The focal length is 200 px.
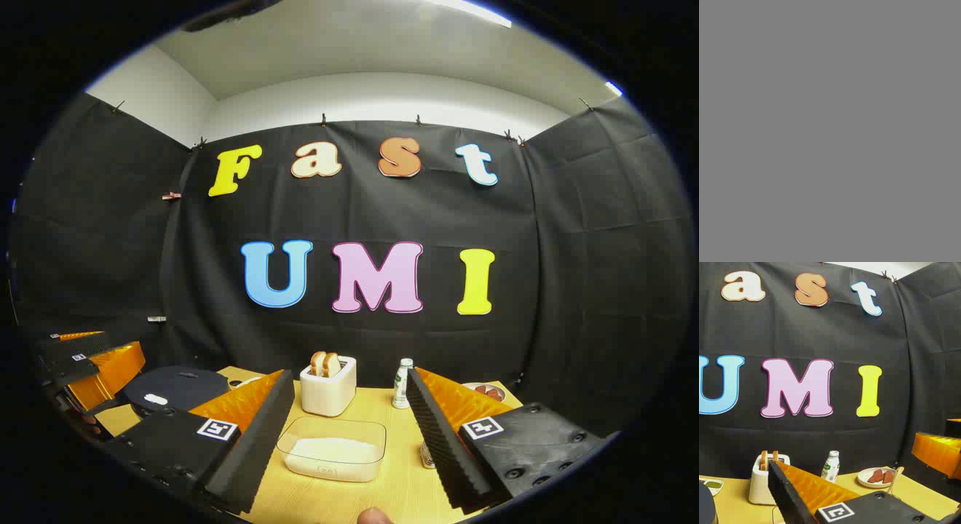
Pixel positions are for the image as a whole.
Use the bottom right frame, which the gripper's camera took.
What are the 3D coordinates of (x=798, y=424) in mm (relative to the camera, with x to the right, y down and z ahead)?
(-149, 171, 956)

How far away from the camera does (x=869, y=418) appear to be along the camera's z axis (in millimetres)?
1033

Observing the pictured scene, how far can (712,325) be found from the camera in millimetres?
781

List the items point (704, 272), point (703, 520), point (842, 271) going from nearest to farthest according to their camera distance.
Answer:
point (703, 520), point (704, 272), point (842, 271)

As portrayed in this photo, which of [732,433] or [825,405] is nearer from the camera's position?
[732,433]

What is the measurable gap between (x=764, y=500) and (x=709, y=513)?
33.2 cm

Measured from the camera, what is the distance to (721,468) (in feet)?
2.67

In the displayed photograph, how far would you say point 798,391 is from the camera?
0.96m

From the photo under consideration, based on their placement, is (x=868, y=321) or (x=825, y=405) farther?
(x=868, y=321)

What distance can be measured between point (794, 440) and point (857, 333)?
706mm

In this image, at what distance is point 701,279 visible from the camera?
74.1cm

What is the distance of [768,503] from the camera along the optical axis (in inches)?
23.38

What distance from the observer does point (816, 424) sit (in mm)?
981

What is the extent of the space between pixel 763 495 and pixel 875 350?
0.92m

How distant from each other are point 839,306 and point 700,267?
2.758 feet

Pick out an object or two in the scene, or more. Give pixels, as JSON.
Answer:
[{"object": "thin wooden handle", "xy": [897, 474]}]

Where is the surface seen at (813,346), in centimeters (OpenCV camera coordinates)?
(-7.9, -26.2, 99.5)

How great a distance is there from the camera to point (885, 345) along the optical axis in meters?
1.09
